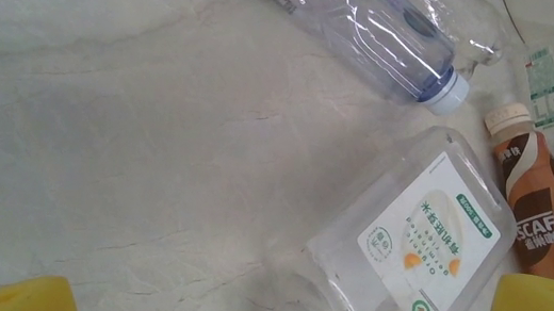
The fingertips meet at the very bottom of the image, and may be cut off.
Q1. Can you see if the brown coffee bottle at <542, 224> is left of the fingertips?
A1. no

Q2. Is the brown coffee bottle at <542, 224> still farther away than 20 cm along the line the tool tip is pointing?
A2. no

